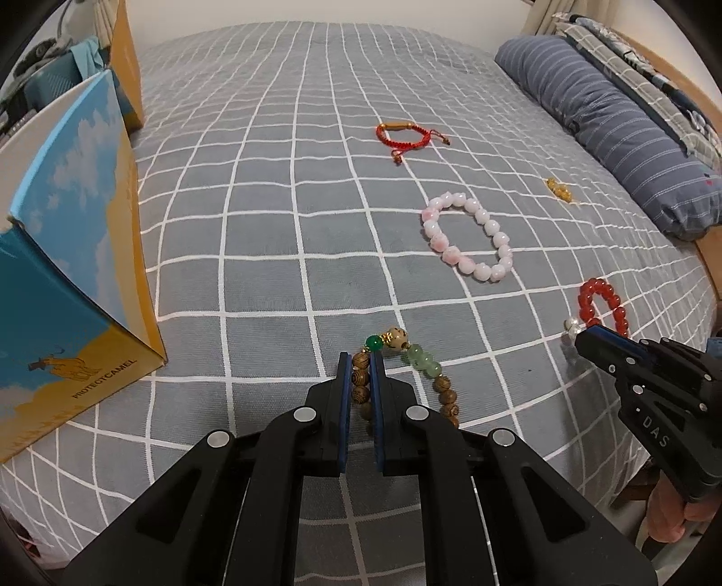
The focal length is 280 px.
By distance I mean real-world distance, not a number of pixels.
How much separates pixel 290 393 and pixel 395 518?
0.261 feet

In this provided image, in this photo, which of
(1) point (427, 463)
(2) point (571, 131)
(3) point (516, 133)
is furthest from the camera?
(2) point (571, 131)

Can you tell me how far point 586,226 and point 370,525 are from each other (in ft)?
1.165

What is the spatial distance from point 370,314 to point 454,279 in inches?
2.42

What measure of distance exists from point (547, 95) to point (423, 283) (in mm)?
880

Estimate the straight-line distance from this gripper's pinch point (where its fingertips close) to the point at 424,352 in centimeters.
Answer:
3.8

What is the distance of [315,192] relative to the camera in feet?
0.628

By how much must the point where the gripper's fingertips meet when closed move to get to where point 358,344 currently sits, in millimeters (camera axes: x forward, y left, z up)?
(13, 0, 10)

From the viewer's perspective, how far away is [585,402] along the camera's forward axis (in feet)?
0.441

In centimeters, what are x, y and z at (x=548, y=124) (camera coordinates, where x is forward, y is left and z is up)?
(49.3, -49.6, 45.1)

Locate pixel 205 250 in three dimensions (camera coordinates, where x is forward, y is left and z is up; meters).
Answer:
(0.153, 0.095, 0.028)

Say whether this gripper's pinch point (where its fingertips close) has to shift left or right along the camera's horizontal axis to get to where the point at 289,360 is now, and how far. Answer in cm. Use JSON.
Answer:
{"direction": "left", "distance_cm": 3.5}

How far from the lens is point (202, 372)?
0.122m

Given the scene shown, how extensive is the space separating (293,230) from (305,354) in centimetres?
8.0

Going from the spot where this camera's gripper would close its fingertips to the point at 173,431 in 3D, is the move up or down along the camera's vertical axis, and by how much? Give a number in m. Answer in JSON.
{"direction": "down", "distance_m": 0.032}

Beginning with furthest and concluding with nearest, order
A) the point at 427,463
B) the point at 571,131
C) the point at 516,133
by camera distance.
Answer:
1. the point at 571,131
2. the point at 516,133
3. the point at 427,463

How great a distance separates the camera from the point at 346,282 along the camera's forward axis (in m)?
0.159

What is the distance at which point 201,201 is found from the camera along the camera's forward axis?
6.78 inches

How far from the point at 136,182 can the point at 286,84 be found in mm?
294

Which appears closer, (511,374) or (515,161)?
(511,374)

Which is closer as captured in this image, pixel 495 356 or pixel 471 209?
pixel 495 356

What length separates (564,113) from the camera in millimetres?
497

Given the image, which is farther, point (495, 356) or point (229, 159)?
point (229, 159)

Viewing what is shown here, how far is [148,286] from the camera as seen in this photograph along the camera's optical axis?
140mm

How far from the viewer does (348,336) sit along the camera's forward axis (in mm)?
145

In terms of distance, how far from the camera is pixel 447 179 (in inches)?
8.73

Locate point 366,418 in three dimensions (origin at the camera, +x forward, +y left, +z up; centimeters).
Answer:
(12.2, -0.4, -5.7)
